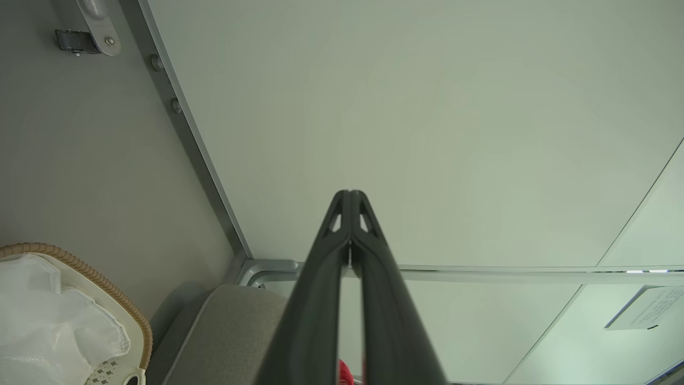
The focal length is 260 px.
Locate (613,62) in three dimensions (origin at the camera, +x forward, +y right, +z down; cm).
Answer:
(44.4, 49.3, -22.1)

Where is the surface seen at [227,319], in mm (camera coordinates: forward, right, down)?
(581, -265, 312)

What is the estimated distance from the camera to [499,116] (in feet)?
1.74

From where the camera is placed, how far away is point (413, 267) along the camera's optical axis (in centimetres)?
84.8

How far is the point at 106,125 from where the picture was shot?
0.48 m

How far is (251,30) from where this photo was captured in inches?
19.33

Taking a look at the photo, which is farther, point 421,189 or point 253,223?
point 253,223

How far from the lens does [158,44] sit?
52.0cm

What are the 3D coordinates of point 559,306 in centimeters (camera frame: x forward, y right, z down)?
(88.8, 76.8, 43.8)

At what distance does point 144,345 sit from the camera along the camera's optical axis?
39.8 centimetres

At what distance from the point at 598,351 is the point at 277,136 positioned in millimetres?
1535

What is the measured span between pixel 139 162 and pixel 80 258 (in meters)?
0.22

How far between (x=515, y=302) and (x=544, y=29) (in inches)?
34.48

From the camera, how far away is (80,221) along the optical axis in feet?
1.41

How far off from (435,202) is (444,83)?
30.9 cm

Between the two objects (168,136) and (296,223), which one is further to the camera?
(296,223)

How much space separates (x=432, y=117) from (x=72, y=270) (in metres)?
0.63

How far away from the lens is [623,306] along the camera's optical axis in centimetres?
84.2

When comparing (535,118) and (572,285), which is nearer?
(535,118)

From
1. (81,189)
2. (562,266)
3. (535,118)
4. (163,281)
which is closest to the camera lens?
(81,189)

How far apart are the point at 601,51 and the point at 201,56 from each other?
0.76 metres

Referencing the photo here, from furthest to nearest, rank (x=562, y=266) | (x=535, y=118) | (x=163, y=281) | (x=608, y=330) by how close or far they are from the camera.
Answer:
1. (x=608, y=330)
2. (x=562, y=266)
3. (x=163, y=281)
4. (x=535, y=118)

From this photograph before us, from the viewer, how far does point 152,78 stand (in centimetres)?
58.6
